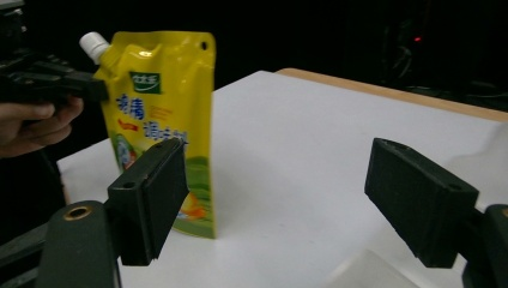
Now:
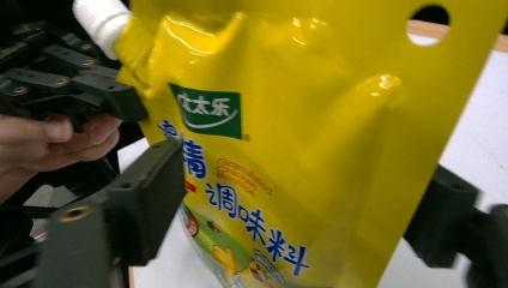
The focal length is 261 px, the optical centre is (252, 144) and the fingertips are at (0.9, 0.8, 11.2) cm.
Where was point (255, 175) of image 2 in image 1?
[166, 109]
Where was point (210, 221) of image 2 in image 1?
[143, 150]
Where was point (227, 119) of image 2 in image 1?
[154, 85]
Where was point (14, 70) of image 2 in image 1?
[18, 72]
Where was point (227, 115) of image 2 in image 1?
[154, 83]
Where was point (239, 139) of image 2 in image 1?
[159, 94]
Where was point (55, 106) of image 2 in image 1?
[47, 94]
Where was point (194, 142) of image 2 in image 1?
[139, 98]
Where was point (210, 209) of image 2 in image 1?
[144, 141]
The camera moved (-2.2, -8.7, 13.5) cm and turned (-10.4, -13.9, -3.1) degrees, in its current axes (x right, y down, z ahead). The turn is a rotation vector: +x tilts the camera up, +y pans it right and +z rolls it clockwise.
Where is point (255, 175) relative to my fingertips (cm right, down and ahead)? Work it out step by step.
Same point in image 1: (166, 109)
Lens distortion: small
Corrected for the turn = (166, 109) rotated by (10.4, 13.9, 3.1) degrees = (233, 59)
Parallax in y = 59 - 175 = -116 px
Pixels from centre = 59 - 144 = -85 px
Depth = (focal length * move down - pixels from centre * move ahead) / parallax = (261 * (-8.7) - (-85) * 13.5) / (-116) = (-2270.7 - (-1147.5)) / (-116) = -1123.2 / (-116) = 9.7 cm
Right of the camera = (x - centre x) * depth / focal length = (255 - 252) * 9.7 / 261 = 0.1 cm
Down from the camera = (y - centre y) * depth / focal length = (175 - 144) * 9.7 / 261 = 1.2 cm
From the fingertips = (right, down, depth) - fingertips = (0.1, 1.2, 9.7) - (0.9, 0.8, 11.2) = (-0.8, 0.4, -1.5) cm
Is that point where the fingertips would close? yes
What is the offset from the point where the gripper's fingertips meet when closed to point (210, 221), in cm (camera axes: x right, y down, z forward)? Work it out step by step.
Same point in image 1: (143, 150)
Lens distortion: small
Corrected for the turn = (143, 150) rotated by (10.4, 13.9, 3.1) degrees = (212, 99)
Parallax in y = 99 - 221 = -122 px
Pixels from centre = 99 - 144 = -45 px
Depth = (focal length * move down - pixels from centre * move ahead) / parallax = (261 * (-8.7) - (-45) * 13.5) / (-122) = (-2270.7 - (-607.5)) / (-122) = -1663.2 / (-122) = 13.6 cm
Right of the camera = (x - centre x) * depth / focal length = (210 - 252) * 13.6 / 261 = -2.2 cm
Down from the camera = (y - centre y) * depth / focal length = (221 - 144) * 13.6 / 261 = 4.0 cm
From the fingertips = (right, down, depth) - fingertips = (-2.2, 4.0, 13.6) - (0.9, 0.8, 11.2) = (-3.1, 3.2, 2.4) cm
Is that point where the fingertips would close? no
